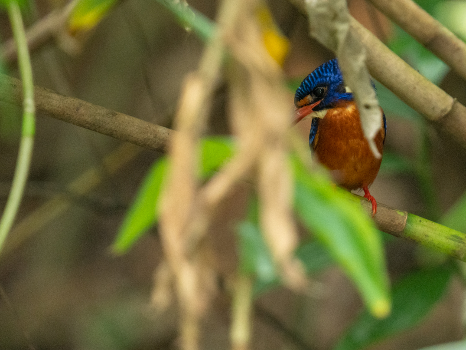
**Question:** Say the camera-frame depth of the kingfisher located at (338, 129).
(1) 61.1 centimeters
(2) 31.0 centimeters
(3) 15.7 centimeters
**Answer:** (1)

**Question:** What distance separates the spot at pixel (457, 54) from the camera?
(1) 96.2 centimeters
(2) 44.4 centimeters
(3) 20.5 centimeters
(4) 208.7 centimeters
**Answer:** (2)

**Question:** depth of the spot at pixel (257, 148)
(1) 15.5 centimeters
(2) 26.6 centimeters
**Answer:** (2)

